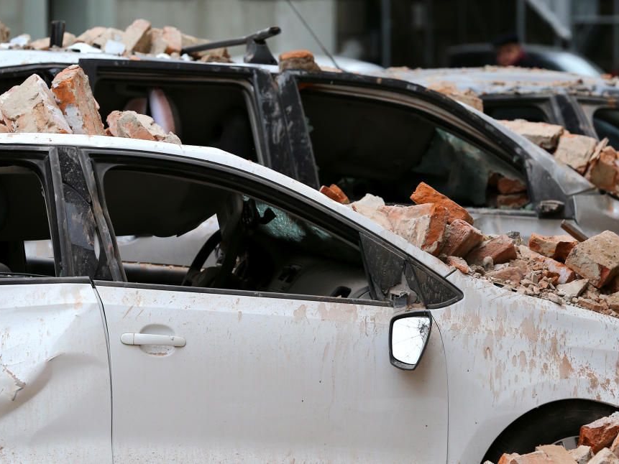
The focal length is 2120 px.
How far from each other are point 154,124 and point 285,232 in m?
0.76

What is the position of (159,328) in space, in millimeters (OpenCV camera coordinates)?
(-472, 305, 6688)

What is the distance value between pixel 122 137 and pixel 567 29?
34.8 metres

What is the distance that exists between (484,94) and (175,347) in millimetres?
7628

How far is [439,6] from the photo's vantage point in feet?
158

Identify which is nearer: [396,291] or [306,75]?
[396,291]

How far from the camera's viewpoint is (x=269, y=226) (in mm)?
8970

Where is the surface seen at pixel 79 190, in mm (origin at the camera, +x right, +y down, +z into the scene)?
(-753, -135, 6944)

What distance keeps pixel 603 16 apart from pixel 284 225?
36328mm

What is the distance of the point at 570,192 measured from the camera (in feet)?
36.0

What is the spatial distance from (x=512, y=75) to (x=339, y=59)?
978 centimetres

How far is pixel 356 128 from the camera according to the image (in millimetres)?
12053

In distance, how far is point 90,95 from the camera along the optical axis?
28.9ft

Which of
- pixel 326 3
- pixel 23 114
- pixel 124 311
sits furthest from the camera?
pixel 326 3

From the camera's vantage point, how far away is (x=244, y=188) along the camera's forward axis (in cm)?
735

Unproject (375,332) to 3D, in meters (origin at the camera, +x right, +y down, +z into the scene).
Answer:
(0.22, 0.34, 7.07)

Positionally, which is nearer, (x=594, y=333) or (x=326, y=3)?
(x=594, y=333)

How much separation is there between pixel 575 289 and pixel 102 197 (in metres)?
1.85

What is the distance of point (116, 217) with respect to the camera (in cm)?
861

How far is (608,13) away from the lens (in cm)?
4473

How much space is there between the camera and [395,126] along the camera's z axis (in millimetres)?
12004

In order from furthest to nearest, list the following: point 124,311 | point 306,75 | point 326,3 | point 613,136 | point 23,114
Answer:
point 326,3
point 613,136
point 306,75
point 23,114
point 124,311

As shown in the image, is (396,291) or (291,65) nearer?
(396,291)
